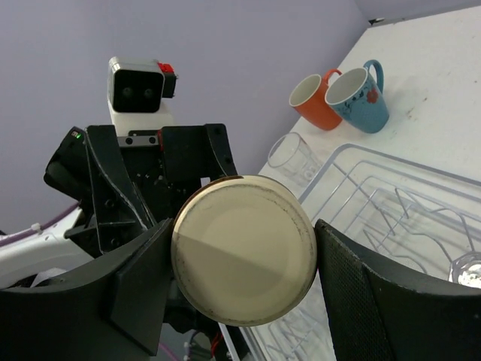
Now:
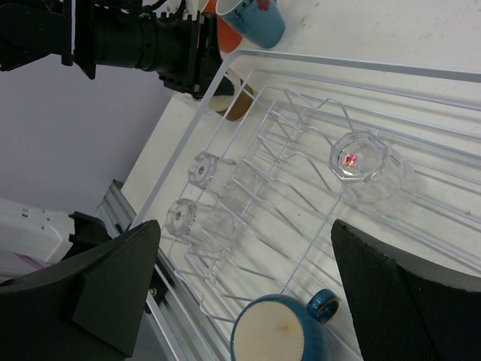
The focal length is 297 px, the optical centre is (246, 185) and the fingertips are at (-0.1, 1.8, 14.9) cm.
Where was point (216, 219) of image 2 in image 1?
[309, 301]
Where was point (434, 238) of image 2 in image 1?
out of view
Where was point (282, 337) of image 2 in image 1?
out of view
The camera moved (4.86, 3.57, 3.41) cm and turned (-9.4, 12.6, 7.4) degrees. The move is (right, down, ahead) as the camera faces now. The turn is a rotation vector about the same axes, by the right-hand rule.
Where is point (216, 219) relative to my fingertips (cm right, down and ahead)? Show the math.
In image 1: (309, 301)
Lens distortion: small
With the camera's turn undone = (309, 301) rotated by (9.4, -12.6, -7.4) degrees = (252, 241)
Parallax in x = 252 - 216 = 36 px
Pixels from centre = 252 - 246 = 6 px
Depth = (focal length · move right - pixels from centre · move ahead) / parallax = (297 · 4.86 - 6 · 3.41) / 36 = (1443.42 - 20.46) / 36 = 1422.96 / 36 = 39.5 cm
Right of the camera = (x - centre x) · depth / focal length = (216 - 246) · 39.5 / 297 = -4.0 cm
Down from the camera = (y - centre y) · depth / focal length = (219 - 185) · 39.5 / 297 = 4.5 cm
Offset = (right, down, depth) - fingertips = (-4.0, 4.5, 39.5) - (-0.1, 1.8, 14.9) = (-3.9, 2.7, 24.6) cm
Would closing now pinch that exact spot? no
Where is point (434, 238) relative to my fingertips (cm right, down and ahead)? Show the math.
In image 1: out of view, so can't triangulate
Depth by eye ≈ 26.4 cm
Right of the camera ≈ 17.0 cm
Down from the camera ≈ 4.8 cm
Offset = (right, down, depth) - fingertips = (17.0, 4.8, 26.4) - (-0.1, 1.8, 14.9) = (17.1, 3.0, 11.5) cm
Would closing now pinch that exact spot? no
